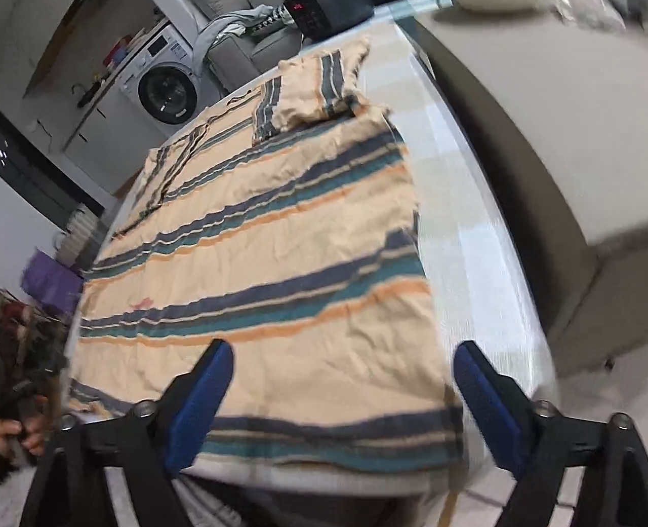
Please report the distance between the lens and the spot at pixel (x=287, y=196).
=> Approx. 28.1 centimetres
